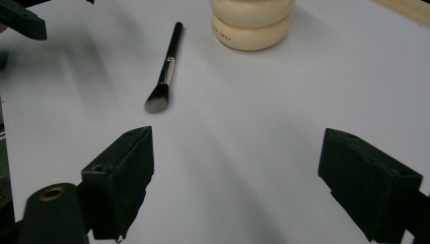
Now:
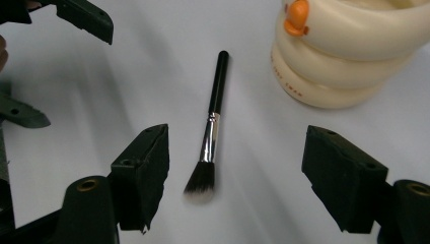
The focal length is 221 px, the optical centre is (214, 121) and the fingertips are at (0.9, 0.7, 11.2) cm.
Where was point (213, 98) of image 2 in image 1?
[170, 48]
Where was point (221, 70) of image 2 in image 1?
[176, 32]
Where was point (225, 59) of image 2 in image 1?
[179, 27]
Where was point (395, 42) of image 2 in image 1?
out of view
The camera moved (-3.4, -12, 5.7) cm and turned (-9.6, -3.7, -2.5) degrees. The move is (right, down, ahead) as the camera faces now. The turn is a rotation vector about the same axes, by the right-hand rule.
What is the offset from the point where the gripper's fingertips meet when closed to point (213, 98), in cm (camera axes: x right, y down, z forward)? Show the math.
Same point in image 1: (170, 48)
Lens distortion: small
Without the rotation = (170, 48) rotated by (9.6, 3.7, 2.5) degrees = (186, 3)
Shift in y = 3 − 98 = -95 px
Pixels from centre = 3 − 121 = -118 px
Depth = (focal length × move down − pixels from centre × move ahead) ÷ shift = (221 × (-12) − (-118) × 5.7) ÷ (-95) = (-2652 − (-672.6)) ÷ (-95) = -1979.4 ÷ (-95) = 20.8 cm
Right of the camera = (x − centre x) × depth ÷ focal length = (213 − 214) × 20.8 ÷ 221 = -0.1 cm
Down from the camera = (y − centre y) × depth ÷ focal length = (98 − 121) × 20.8 ÷ 221 = -2.2 cm
Offset = (right, down, depth) − fingertips = (-0.1, -2.2, 20.8) − (0.9, 0.7, 11.2) = (-1.0, -2.9, 9.6) cm
Would closing now pinch that exact spot? no
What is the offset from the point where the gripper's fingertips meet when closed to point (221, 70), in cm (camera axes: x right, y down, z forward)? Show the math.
Same point in image 1: (176, 32)
Lens distortion: small
Without the rotation = (176, 32) rotated by (9.6, 3.7, 2.5) degrees = (193, -15)
Shift in y = -15 − 70 = -85 px
Pixels from centre = -15 − 121 = -136 px
Depth = (focal length × move down − pixels from centre × move ahead) ÷ shift = (221 × (-12) − (-136) × 5.7) ÷ (-85) = (-2652 − (-775.2)) ÷ (-85) = -1876.8 ÷ (-85) = 22.1 cm
Right of the camera = (x − centre x) × depth ÷ focal length = (221 − 214) × 22.1 ÷ 221 = 0.7 cm
Down from the camera = (y − centre y) × depth ÷ focal length = (70 − 121) × 22.1 ÷ 221 = -5.1 cm
Offset = (right, down, depth) − fingertips = (0.7, -5.1, 22.1) − (0.9, 0.7, 11.2) = (-0.2, -5.8, 10.9) cm
Would closing now pinch that exact spot? no
